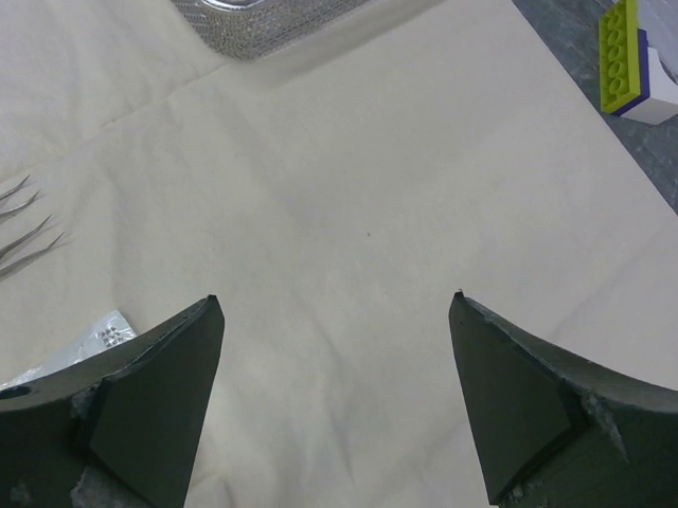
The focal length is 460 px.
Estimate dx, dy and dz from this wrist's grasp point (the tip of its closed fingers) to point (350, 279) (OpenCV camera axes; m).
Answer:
(0.009, 0.000, 0.162)

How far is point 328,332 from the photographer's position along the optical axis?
0.30 m

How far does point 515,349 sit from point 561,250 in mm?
290

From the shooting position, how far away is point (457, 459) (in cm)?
30.0

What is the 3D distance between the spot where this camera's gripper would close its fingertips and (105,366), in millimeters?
75

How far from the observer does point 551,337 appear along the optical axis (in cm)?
33.3

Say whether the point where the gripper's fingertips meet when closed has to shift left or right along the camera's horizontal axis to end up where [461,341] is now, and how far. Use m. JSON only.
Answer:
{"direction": "right", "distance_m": 0.038}

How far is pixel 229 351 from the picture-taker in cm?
28.5

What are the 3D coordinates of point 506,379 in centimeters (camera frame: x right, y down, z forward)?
(3.7, 2.7, 9.9)

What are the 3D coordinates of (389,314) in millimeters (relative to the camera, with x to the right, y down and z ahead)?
(34, 41, 311)

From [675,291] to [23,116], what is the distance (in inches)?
19.39

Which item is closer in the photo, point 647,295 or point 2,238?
point 2,238

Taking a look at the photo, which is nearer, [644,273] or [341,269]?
[341,269]

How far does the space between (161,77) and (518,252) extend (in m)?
0.28

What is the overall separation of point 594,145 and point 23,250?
1.399 ft

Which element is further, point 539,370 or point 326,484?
point 326,484

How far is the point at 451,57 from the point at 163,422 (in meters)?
0.36

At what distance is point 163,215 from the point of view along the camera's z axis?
0.29m

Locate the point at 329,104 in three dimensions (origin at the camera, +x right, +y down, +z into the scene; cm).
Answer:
(-0.7, -11.0, 33.7)

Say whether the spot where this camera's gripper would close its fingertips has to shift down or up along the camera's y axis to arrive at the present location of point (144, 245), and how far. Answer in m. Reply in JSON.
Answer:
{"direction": "up", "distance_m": 0.023}

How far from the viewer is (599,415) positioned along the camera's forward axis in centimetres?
6.4

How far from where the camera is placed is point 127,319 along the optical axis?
0.28 metres

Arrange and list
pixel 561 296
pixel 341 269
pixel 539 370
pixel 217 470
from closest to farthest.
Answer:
pixel 539 370, pixel 217 470, pixel 341 269, pixel 561 296

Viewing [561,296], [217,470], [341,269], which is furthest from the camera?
[561,296]

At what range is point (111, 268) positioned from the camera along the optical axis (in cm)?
28.1

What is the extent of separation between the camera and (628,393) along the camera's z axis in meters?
0.07

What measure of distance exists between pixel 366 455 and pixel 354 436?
14 mm
